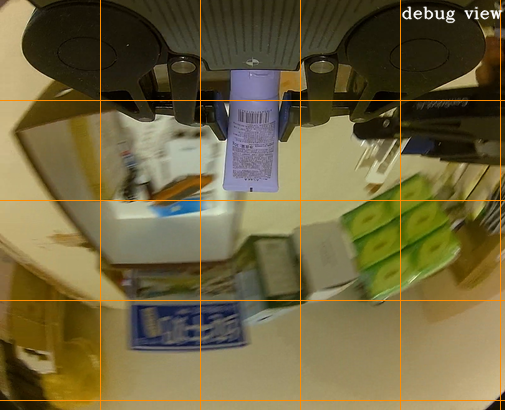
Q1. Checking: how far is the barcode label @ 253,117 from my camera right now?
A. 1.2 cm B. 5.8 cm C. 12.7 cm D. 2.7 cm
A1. C

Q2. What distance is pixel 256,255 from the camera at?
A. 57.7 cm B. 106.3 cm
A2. A

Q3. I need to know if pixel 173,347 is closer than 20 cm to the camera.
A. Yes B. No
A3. B

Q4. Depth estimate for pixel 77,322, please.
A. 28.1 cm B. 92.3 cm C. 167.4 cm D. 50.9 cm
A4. B

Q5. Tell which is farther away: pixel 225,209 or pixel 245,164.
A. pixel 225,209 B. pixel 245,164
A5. A

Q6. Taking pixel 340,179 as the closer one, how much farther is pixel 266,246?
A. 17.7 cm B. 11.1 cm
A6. B

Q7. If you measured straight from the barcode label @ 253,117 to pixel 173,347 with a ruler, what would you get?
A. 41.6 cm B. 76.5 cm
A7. A

